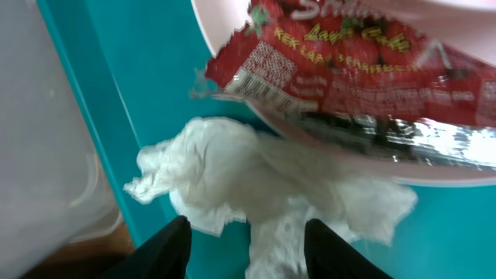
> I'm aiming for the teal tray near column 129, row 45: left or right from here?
Left
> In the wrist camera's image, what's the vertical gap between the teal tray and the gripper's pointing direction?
Up 0.059 metres
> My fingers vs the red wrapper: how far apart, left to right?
Right 0.031 metres
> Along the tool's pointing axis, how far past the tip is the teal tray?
0.072 metres
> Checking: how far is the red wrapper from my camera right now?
0.095 metres
